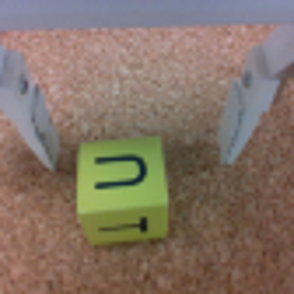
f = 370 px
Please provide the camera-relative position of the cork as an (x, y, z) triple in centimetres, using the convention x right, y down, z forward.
0.6, -6.1, 24.2

